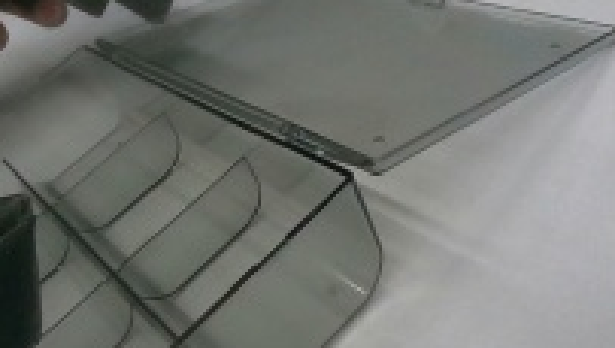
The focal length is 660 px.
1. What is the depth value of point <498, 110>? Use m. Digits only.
0.238
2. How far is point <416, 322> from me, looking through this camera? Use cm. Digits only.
18.7
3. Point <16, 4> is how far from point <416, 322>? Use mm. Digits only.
262
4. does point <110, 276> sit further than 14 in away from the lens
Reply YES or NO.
NO.
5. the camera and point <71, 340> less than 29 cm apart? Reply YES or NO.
YES.
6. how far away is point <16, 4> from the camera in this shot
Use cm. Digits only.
32.8
